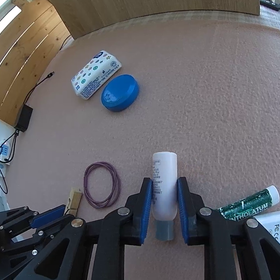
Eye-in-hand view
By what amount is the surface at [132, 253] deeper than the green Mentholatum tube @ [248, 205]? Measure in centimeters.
4.0
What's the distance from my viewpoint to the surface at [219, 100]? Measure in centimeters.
13.1
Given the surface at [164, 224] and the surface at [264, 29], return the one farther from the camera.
surface at [264, 29]
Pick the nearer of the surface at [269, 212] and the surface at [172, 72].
surface at [269, 212]
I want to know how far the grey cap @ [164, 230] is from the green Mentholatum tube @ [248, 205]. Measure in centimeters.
6.6
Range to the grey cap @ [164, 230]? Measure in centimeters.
10.3
